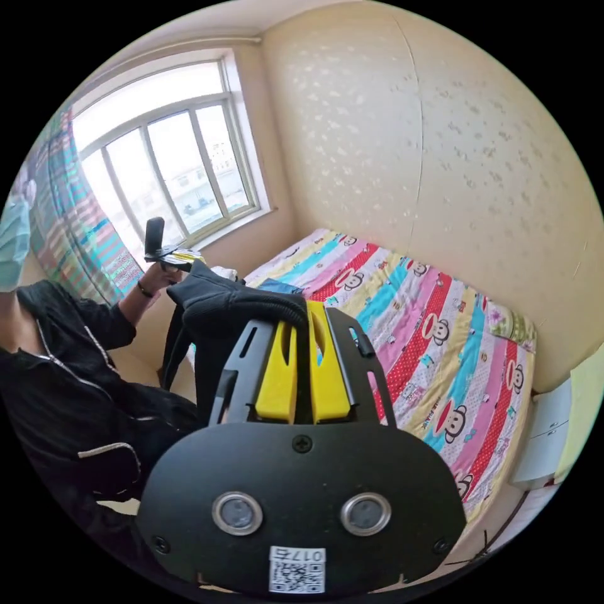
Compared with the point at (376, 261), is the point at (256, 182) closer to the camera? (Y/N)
N.
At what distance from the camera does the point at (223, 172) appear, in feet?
4.7
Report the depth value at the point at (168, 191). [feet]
3.8
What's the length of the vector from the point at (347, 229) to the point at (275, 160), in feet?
3.7
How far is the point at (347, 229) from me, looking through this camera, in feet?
5.4
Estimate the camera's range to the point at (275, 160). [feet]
5.0
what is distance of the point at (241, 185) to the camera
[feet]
5.5
